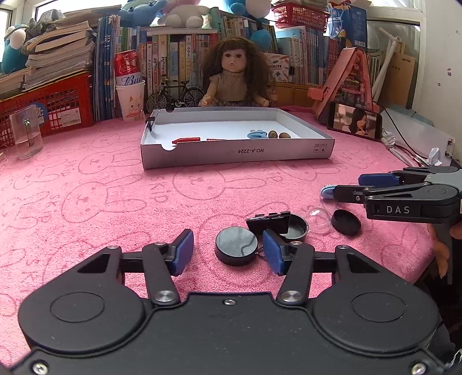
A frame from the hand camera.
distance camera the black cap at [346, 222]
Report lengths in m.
0.20 m.
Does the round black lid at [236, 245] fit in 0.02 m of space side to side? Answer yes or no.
No.
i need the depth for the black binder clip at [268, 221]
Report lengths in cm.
16 cm.
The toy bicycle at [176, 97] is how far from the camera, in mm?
580 mm.
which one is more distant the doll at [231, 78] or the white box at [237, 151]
The doll.
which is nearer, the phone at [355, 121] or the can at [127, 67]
The can.
